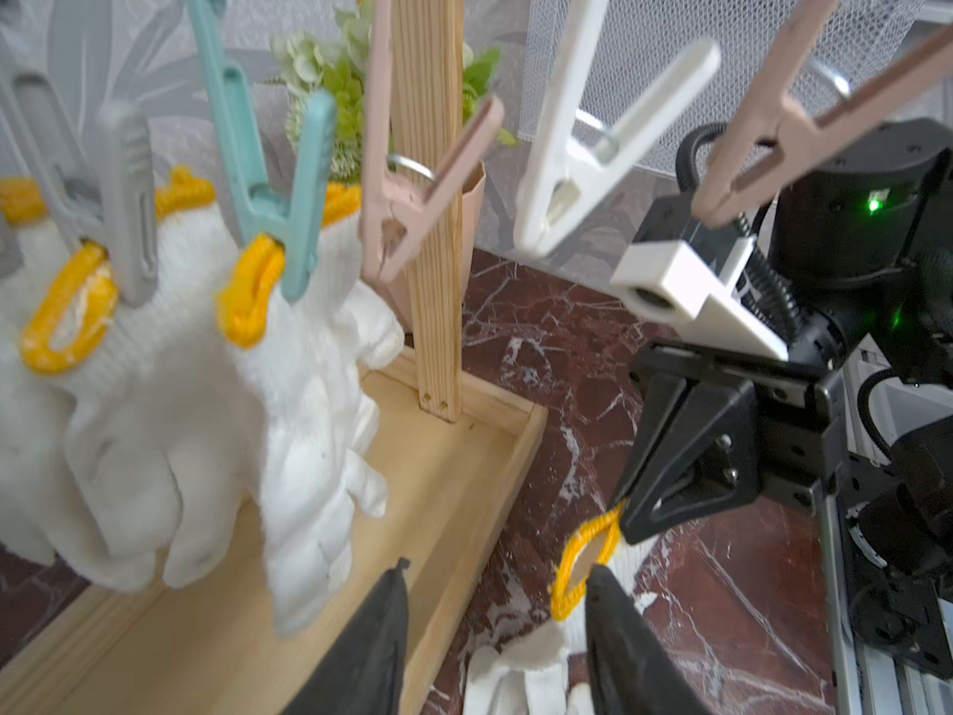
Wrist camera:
Question: Along the gripper's pointing direction, how far is the fingertip plane from the mint-green clip at x=272, y=216?
Answer: Around 0.062 m to go.

Question: Is the pink clip at x=769, y=118 still farther away than 0.02 m along the line the tool tip is pointing?
Answer: Yes

Question: so is the pink clip at x=769, y=118 left of the tool tip or what
Answer: No

Question: Should you shift left or right to be lined up with the mint-green clip at x=272, y=216?
Answer: Confirmed: left.

